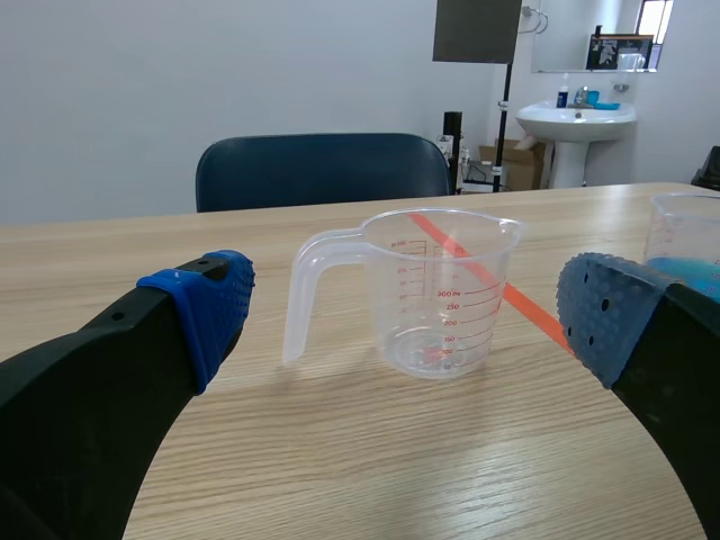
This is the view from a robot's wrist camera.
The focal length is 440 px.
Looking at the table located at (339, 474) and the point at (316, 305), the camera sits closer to the table located at (339, 474).
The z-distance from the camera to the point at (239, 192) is 0.726 m.
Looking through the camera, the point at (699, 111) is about 2.050 m away.
